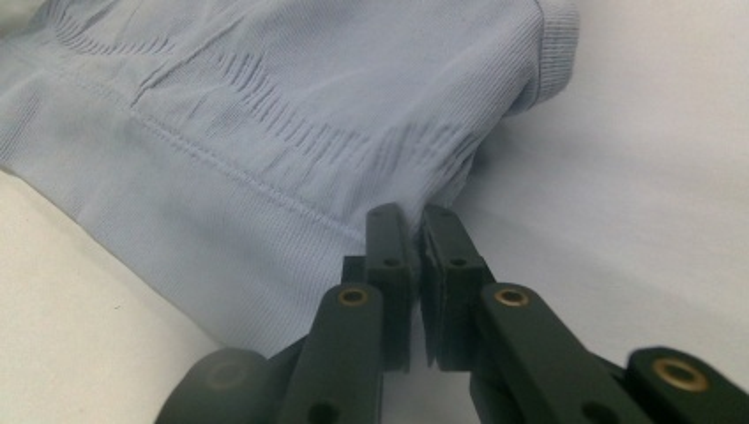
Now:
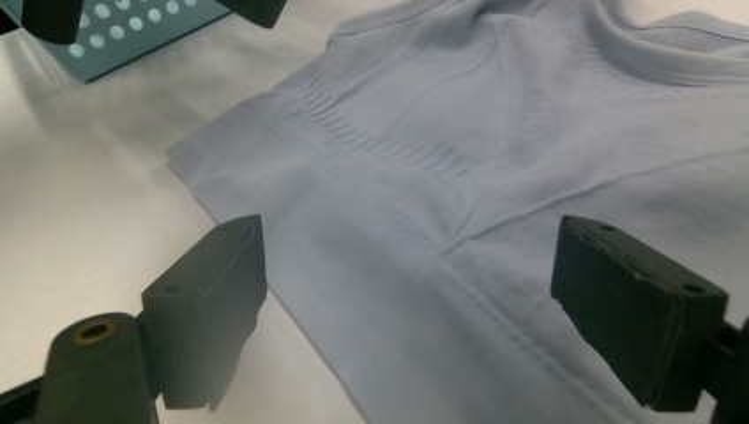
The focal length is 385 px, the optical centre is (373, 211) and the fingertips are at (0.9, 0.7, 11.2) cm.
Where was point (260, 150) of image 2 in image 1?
[10, 79]
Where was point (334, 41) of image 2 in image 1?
out of view
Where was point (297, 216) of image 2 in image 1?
[42, 120]
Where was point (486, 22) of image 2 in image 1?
out of view
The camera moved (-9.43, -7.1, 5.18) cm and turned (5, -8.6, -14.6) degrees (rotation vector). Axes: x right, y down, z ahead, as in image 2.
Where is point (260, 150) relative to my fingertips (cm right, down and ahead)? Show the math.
In image 1: (10, 79)
Lens distortion: small
Without the rotation = (10, 79) rotated by (-5, 8.6, 14.6) degrees = (148, 59)
Disparity in x = 148 - 260 = -112 px
Pixels from centre = 148 - 373 = -225 px
Depth = (focal length * move right - pixels from centre * move ahead) / disparity = (385 * (-9.43) - (-225) * 5.18) / (-112) = (-3630.55 - (-1165.5)) / (-112) = -2465.05 / (-112) = 22.0 cm
Right of the camera = (x - centre x) * depth / focal length = (260 - 373) * 22.0 / 385 = -6.5 cm
Down from the camera = (y - centre y) * depth / focal length = (150 - 211) * 22.0 / 385 = -3.5 cm
From the fingertips = (right, down, depth) - fingertips = (-6.5, -3.5, 22.0) - (0.9, 0.7, 11.2) = (-7.4, -4.2, 10.8) cm
Between the fingers? no
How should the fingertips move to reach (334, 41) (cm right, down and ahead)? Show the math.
In image 1: out of view, so can't triangulate
Depth by eye: about 26.2 cm
Right of the camera = (x - centre x) * depth / focal length = (334 - 373) * 26.2 / 385 = -2.7 cm
Down from the camera = (y - centre y) * depth / focal length = (41 - 211) * 26.2 / 385 = -11.6 cm
From the fingertips = (right, down, depth) - fingertips = (-2.7, -11.6, 26.2) - (0.9, 0.7, 11.2) = (-3.6, -12.3, 15.0) cm
Between the fingers? no
